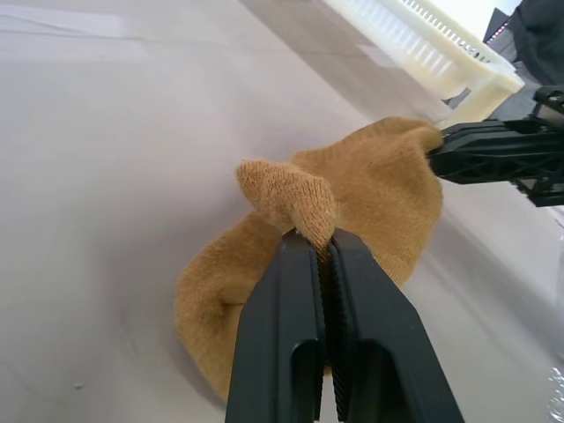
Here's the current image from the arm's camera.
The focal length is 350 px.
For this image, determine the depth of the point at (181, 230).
I'd estimate 15.5 cm.

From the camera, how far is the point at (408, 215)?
The point at (408, 215) sits about 15.0 cm away.

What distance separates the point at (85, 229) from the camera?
Around 13.6 cm.

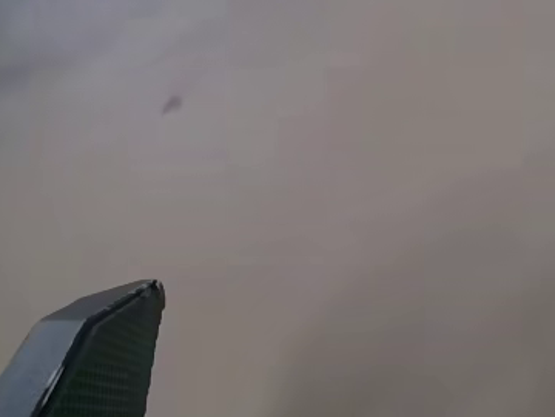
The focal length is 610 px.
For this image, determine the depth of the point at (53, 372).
I'd estimate 6.7 cm.

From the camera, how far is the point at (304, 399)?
The point at (304, 399) sits about 12.8 cm away.

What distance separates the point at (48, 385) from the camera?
Around 6.5 cm.

